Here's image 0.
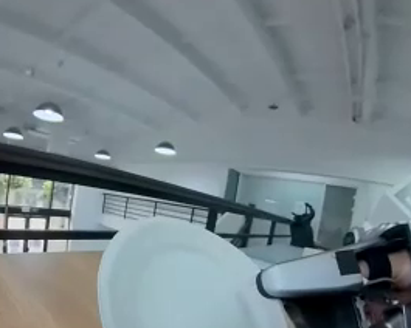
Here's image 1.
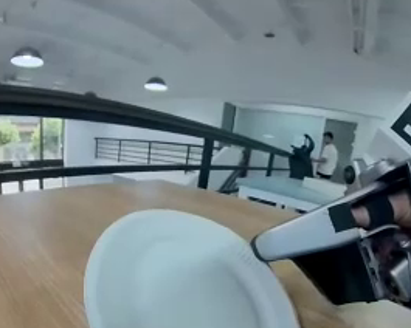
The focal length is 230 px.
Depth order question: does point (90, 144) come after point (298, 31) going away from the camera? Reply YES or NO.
YES

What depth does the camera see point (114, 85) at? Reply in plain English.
Around 7.84 m.

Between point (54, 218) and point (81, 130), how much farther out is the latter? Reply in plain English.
Approximately 8.02 m.

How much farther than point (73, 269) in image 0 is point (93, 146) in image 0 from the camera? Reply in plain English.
Close to 7.62 m.

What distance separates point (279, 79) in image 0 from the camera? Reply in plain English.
Maybe 5.05 m.

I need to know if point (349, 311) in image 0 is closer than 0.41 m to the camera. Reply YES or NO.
YES

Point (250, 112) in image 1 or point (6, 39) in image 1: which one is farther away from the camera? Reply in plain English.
Point (250, 112) in image 1 sits farther back.

